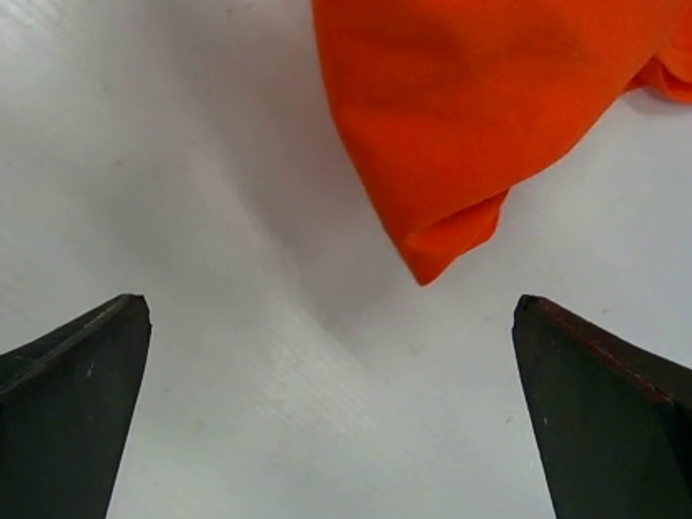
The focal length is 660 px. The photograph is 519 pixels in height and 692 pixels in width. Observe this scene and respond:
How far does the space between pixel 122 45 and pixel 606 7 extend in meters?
0.15

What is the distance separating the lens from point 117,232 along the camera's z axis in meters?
0.21

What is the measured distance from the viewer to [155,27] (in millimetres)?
220

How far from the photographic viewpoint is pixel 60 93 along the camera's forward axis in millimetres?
208

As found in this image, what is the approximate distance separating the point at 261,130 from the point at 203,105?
23 mm

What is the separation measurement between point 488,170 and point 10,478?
0.13 metres

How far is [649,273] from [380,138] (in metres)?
0.20

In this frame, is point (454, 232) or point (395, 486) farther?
point (395, 486)

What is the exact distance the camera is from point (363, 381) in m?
0.25

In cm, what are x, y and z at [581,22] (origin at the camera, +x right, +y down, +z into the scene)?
(5.7, -5.8, 15.7)

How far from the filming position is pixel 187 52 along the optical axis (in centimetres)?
22.5

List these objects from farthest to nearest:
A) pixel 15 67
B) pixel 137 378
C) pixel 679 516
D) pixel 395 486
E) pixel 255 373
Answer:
pixel 395 486 → pixel 255 373 → pixel 15 67 → pixel 137 378 → pixel 679 516

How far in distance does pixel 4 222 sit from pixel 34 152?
2.4 cm

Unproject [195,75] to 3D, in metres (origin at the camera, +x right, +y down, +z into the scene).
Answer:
(-0.053, -0.065, 0.226)

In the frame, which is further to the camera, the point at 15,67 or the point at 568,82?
the point at 15,67

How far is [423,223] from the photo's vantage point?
17.8 centimetres

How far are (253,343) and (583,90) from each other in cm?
13.5

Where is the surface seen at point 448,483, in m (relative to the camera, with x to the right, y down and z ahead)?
(0.040, 0.087, 0.262)

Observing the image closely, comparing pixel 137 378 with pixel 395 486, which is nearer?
pixel 137 378

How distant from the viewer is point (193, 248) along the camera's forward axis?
22.5cm

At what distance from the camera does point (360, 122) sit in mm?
170

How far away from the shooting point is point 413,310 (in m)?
0.26

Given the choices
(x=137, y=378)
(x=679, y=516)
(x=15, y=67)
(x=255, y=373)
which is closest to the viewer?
(x=679, y=516)
